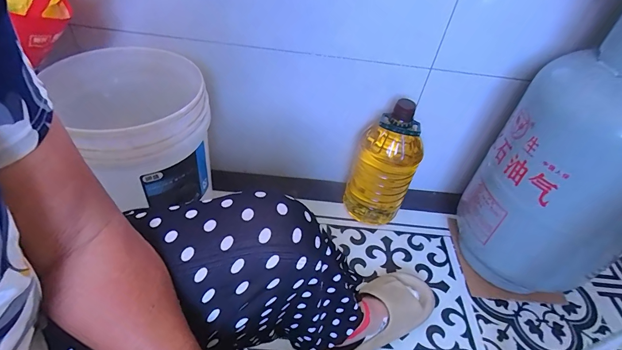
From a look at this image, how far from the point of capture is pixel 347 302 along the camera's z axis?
1.625 ft

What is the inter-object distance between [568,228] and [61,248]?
71.7 centimetres

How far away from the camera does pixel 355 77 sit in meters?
0.779

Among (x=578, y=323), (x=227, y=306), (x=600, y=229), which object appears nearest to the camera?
(x=227, y=306)

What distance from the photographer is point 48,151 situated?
246 millimetres

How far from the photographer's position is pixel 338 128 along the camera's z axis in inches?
36.56

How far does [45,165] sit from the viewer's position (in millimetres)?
246

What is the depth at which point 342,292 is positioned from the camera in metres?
0.487

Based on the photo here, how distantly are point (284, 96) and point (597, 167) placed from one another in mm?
685

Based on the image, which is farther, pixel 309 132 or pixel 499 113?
pixel 309 132

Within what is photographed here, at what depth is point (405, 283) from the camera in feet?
2.432

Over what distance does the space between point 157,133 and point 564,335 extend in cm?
92.0

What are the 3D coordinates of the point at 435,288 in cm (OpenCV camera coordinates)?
(29.2, 26.7, 79.5)

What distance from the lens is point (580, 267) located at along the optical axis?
2.127 feet

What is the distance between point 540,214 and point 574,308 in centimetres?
34.5

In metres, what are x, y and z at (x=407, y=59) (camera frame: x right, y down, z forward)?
(0.205, -0.247, 0.721)

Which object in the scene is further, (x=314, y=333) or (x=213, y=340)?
(x=314, y=333)

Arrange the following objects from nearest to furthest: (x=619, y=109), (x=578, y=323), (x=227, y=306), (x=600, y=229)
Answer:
(x=227, y=306) → (x=619, y=109) → (x=600, y=229) → (x=578, y=323)

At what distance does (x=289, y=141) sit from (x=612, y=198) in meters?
0.745

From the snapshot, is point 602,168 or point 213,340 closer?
point 213,340

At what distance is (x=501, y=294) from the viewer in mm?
787

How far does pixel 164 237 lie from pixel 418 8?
0.448 m

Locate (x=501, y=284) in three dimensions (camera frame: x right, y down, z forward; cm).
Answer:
(43.3, 25.0, 77.1)
